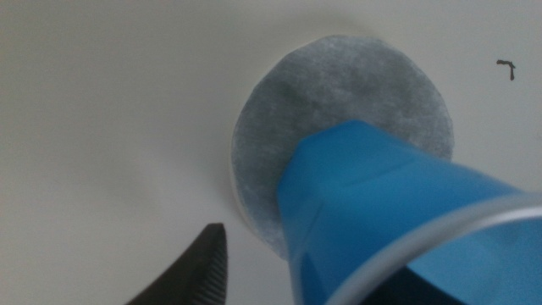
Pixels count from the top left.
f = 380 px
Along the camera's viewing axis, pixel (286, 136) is 14.7 cm out.
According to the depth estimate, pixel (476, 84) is 17.9 cm from the camera.
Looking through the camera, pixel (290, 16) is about 14.5 cm away.
